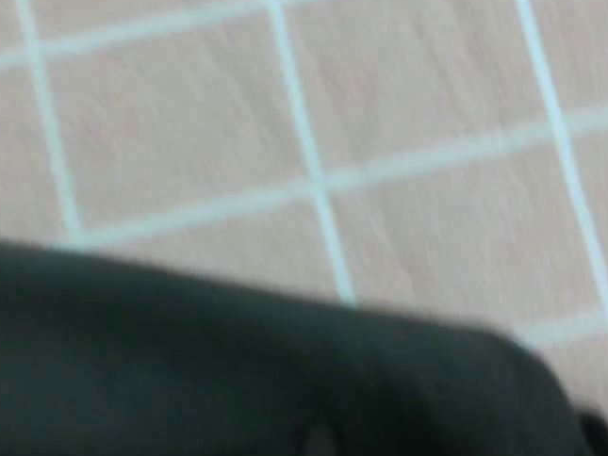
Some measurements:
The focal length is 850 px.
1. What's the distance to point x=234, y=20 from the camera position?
16.6cm.
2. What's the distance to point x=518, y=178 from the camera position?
16.5cm.
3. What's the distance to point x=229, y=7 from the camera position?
16.6cm.
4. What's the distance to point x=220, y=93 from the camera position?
16.4cm.
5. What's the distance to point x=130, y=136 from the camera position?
16.2cm.
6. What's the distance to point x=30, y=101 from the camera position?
16.2cm.
